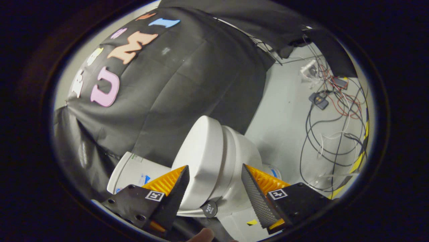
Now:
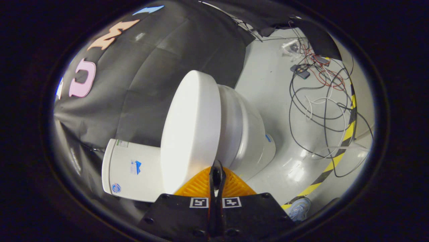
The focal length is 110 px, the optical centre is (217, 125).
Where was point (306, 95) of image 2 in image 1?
[322, 129]
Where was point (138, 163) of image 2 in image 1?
[148, 177]
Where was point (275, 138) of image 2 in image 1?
[282, 174]
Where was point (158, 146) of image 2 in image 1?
[171, 166]
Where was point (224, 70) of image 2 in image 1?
[243, 100]
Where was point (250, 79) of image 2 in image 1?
[269, 109]
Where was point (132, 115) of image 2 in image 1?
[150, 135]
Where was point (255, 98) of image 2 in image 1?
[271, 131]
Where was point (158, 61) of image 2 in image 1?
[177, 88]
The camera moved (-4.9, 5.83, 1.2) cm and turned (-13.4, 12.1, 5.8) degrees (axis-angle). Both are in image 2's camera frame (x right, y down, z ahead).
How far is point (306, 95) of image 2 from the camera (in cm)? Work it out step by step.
In image 1: (322, 129)
Lens distortion: too large to triangulate
Depth by eye ≈ 36.3 cm
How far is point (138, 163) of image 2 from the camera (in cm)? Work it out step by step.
In image 1: (148, 177)
Lens distortion: too large to triangulate
Depth by eye ≈ 35.7 cm
